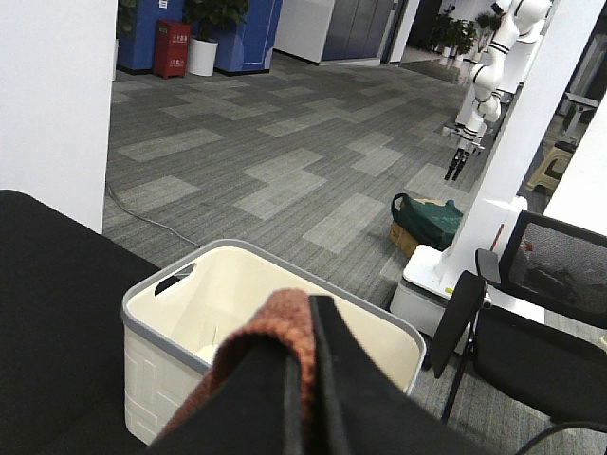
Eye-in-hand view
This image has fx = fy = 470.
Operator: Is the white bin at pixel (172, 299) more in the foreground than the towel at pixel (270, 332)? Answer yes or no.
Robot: No.
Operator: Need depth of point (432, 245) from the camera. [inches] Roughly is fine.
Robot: 105 inches.
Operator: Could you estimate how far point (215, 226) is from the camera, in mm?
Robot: 2631 millimeters.
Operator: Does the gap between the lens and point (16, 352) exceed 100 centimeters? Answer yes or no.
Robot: No.
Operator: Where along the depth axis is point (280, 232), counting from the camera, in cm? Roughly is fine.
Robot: 272 centimeters.
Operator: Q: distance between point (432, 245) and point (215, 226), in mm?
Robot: 1232 millimeters.
